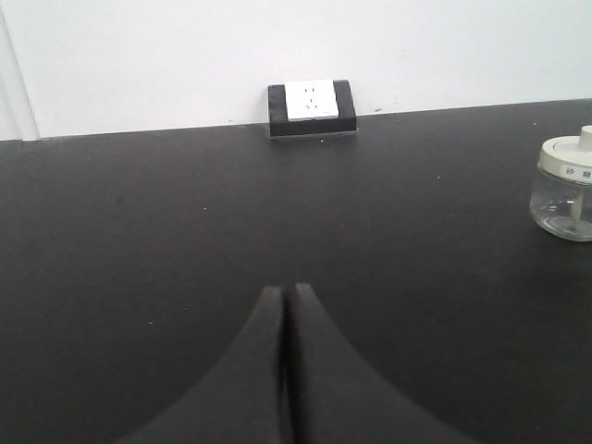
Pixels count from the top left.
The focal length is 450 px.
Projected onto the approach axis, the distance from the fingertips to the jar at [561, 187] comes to 27.4 centimetres.
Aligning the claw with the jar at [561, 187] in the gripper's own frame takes 24.8 centimetres right and 6.5 centimetres down.
